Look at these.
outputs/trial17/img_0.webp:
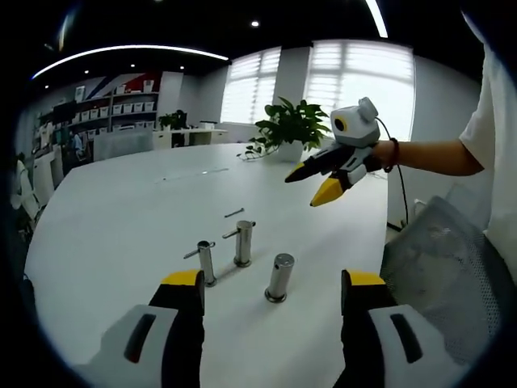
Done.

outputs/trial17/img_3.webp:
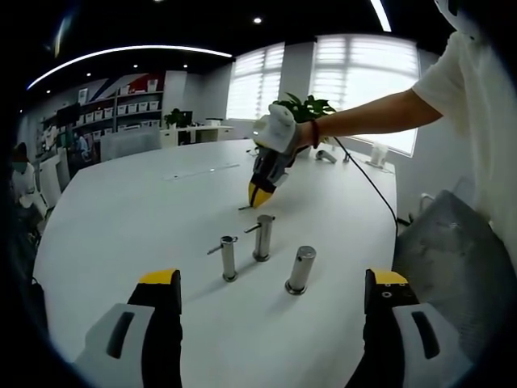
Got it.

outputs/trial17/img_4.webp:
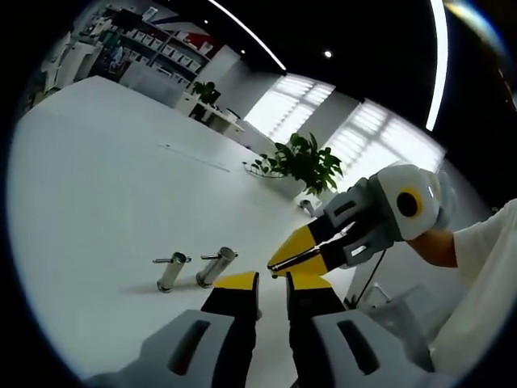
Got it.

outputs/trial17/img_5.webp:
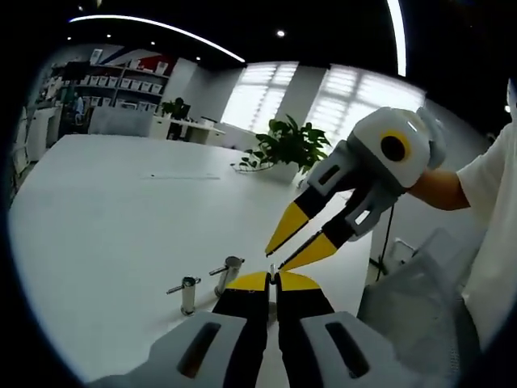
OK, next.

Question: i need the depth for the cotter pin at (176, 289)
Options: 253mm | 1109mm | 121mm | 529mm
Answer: 121mm

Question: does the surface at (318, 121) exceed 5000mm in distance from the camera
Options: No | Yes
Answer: No

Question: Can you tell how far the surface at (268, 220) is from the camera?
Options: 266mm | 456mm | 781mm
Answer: 456mm

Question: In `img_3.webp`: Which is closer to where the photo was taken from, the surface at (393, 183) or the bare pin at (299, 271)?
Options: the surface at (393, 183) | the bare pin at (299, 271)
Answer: the bare pin at (299, 271)

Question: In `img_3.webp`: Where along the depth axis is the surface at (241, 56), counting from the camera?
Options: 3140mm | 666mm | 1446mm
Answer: 3140mm

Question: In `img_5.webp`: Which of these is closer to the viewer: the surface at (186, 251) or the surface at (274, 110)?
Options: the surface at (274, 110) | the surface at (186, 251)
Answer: the surface at (186, 251)

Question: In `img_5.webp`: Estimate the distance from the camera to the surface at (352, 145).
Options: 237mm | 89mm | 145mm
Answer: 145mm

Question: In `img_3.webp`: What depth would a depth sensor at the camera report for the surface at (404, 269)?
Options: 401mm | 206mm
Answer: 206mm

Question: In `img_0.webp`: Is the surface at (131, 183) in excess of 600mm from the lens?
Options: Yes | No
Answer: No

